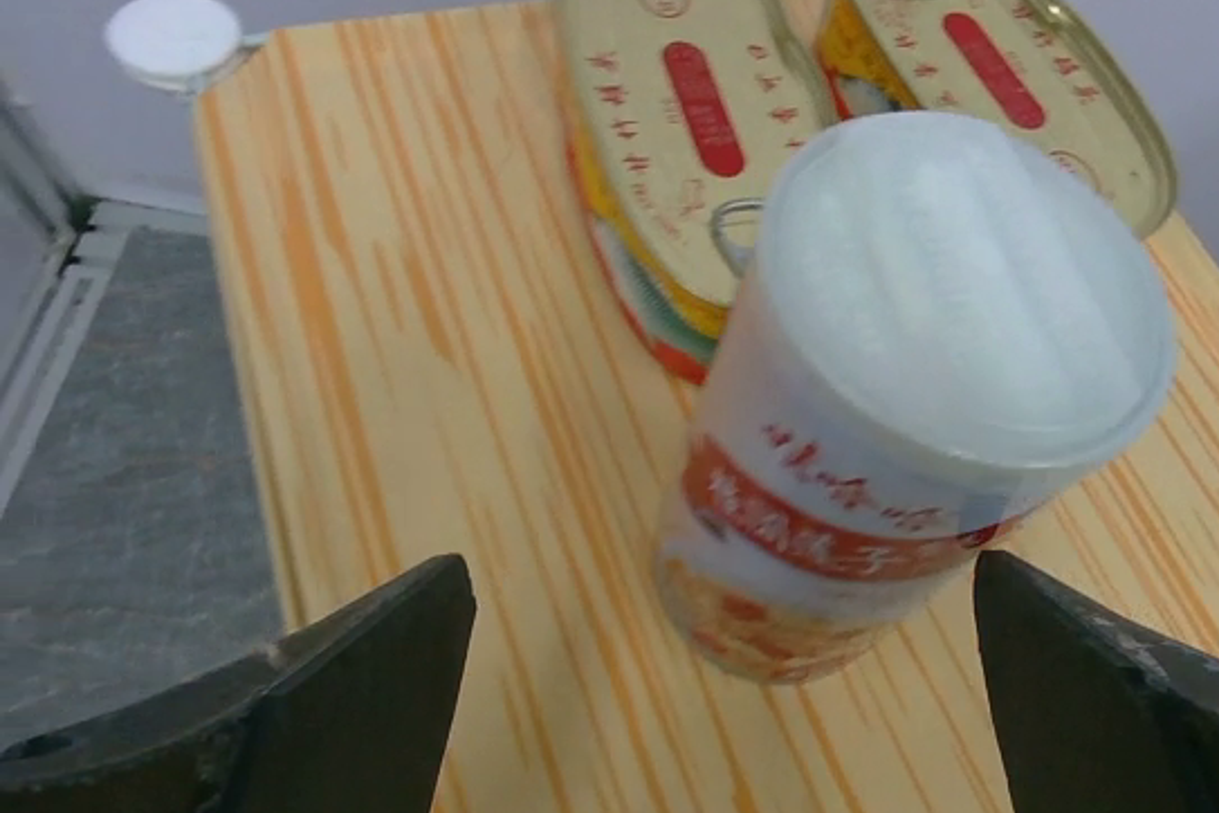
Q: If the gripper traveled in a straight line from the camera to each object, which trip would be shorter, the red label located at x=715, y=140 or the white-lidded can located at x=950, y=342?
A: the white-lidded can
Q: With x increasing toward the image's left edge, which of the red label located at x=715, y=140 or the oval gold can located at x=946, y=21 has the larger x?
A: the red label
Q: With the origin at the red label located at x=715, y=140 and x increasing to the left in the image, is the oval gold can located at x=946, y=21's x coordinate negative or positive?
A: negative
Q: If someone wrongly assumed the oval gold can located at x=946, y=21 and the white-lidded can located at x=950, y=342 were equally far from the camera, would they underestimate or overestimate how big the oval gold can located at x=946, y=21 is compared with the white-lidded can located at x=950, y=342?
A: underestimate
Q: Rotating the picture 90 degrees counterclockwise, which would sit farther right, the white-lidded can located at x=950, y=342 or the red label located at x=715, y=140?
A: the white-lidded can
